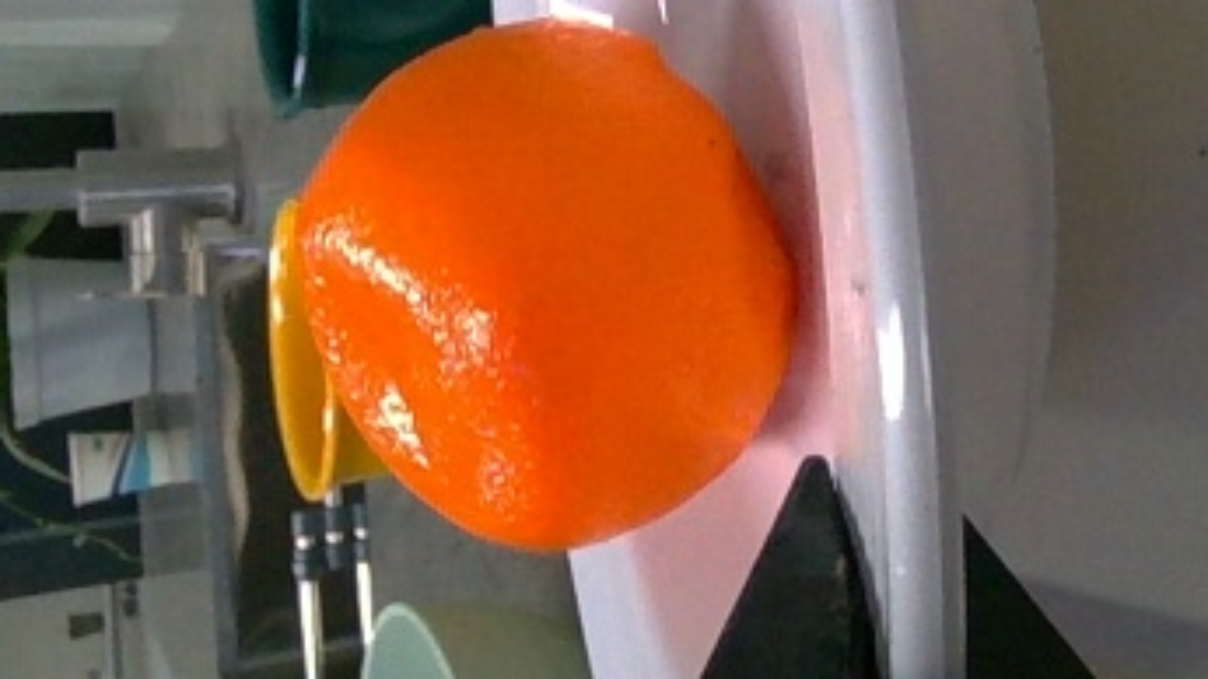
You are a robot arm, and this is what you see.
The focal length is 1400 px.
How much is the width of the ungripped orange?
0.052 m

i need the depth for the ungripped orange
0.142 m

